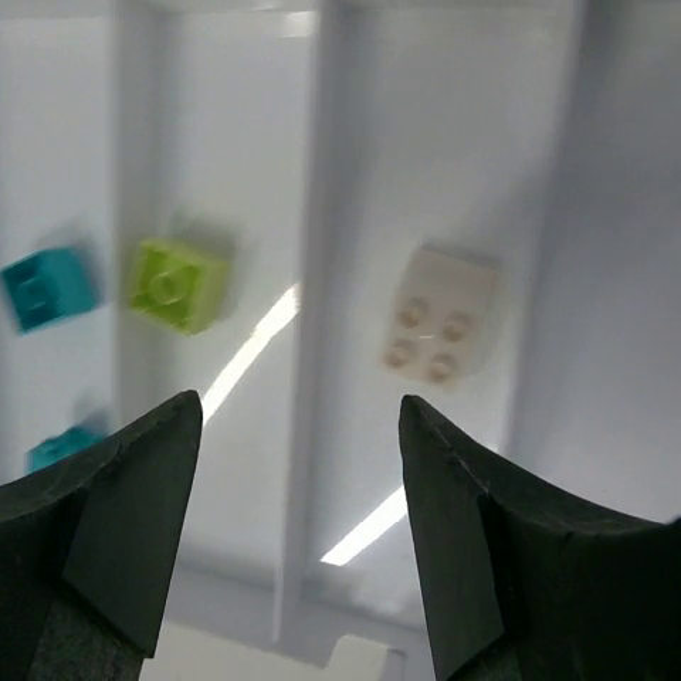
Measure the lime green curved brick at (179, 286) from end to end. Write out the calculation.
Real span ≈ 3.7 cm
Endpoints: (134, 267), (219, 303)
Apparent span = √((219 - 134)² + (303 - 267)²) = 92 px
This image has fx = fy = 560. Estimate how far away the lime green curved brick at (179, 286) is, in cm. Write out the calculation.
Depth = focal length × real span / apparent span = 560 × 3.7 / 92 = 22.5 cm
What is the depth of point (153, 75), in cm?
23.0
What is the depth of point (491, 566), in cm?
6.9
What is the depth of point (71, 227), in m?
0.260
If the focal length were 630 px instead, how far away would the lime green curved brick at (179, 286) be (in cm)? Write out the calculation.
Depth = focal length × real span / apparent span = 630 × 3.7 / 92 = 25.3 cm
